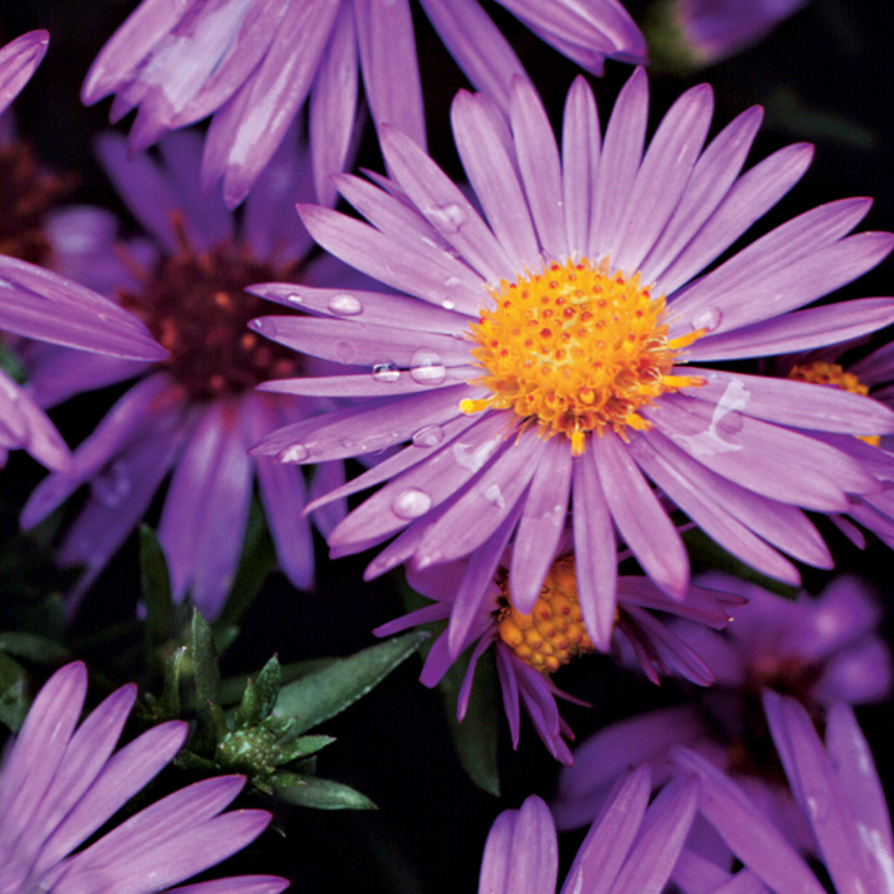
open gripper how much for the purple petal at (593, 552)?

0.2 cm

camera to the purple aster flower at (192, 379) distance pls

Approximately 10.7 cm.

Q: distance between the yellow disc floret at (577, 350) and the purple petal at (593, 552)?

Best guess: 1.4 cm.

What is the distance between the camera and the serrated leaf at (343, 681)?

8.9 cm or so.

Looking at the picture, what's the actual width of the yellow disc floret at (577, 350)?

Just about 1.1 cm.

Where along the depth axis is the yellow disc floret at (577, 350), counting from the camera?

I'd estimate 8.7 cm.

